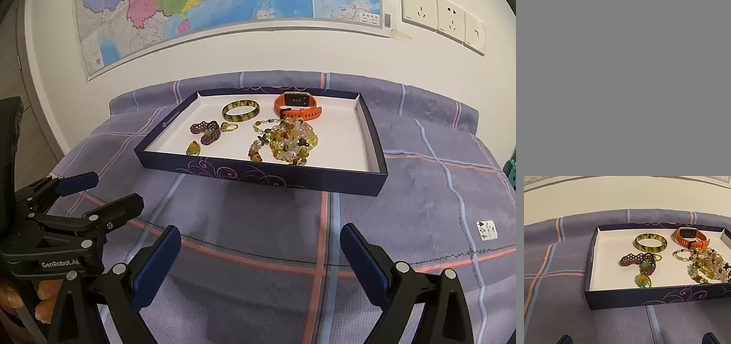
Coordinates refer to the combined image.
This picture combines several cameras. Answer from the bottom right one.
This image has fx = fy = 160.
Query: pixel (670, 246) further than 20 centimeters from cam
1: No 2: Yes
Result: 2: Yes
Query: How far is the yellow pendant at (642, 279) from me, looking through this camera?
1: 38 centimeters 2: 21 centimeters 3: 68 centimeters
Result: 2: 21 centimeters
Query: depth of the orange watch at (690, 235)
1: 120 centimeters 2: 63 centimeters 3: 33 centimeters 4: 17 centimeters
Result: 3: 33 centimeters
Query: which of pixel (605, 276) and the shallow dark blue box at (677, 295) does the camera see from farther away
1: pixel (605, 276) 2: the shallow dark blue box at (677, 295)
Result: 1: pixel (605, 276)
